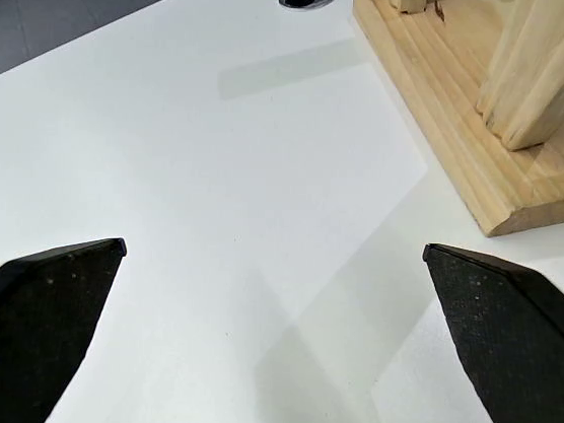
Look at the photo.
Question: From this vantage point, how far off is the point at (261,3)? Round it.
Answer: 0.32m.

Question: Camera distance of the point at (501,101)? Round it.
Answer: 0.15m.

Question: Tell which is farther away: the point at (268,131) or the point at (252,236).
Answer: The point at (268,131).

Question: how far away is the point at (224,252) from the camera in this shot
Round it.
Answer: 0.17m.

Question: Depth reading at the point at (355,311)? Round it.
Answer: 0.14m.

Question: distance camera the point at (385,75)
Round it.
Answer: 0.23m.

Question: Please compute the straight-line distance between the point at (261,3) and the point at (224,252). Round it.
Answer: 0.28m.

